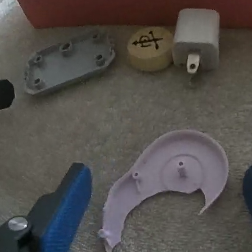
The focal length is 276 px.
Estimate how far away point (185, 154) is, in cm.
13.0
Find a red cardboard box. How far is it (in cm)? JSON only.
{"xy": [200, 5], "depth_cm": 16.8}
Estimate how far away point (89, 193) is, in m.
0.110
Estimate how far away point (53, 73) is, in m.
0.177
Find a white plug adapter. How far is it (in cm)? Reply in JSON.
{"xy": [196, 43], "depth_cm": 14.5}
